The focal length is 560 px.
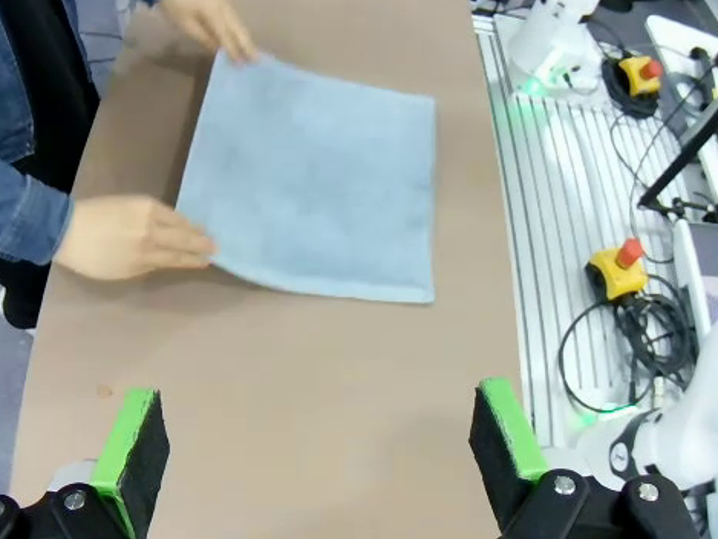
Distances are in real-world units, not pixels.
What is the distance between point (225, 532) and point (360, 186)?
46.9 cm

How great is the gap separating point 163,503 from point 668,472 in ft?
1.93

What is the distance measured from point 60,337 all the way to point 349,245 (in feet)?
1.25

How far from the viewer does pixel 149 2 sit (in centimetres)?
67.2

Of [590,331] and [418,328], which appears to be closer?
[418,328]

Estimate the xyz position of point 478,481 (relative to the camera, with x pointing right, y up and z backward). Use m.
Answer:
(0.142, -0.247, -0.608)

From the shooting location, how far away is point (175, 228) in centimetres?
55.6

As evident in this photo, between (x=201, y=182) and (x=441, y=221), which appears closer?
(x=201, y=182)

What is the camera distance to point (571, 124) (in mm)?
1054

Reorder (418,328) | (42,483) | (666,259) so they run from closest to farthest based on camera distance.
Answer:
(42,483) < (418,328) < (666,259)

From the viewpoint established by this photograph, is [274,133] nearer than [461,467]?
No

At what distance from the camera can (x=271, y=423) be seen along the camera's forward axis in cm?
60.2

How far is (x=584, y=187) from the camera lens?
39.07 inches

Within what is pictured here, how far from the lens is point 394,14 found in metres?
0.90

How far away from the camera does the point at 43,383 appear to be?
572 millimetres

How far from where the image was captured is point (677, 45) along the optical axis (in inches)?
46.49

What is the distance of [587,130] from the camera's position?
3.456 ft

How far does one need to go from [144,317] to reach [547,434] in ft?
1.96

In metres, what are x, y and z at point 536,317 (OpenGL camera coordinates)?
(0.288, -0.079, -0.867)

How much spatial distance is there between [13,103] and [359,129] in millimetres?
474

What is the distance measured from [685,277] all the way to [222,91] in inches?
33.51

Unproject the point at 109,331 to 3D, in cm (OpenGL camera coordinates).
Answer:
(-29.5, -7.6, -61.1)

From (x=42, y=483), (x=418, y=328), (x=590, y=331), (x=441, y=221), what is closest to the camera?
(x=42, y=483)
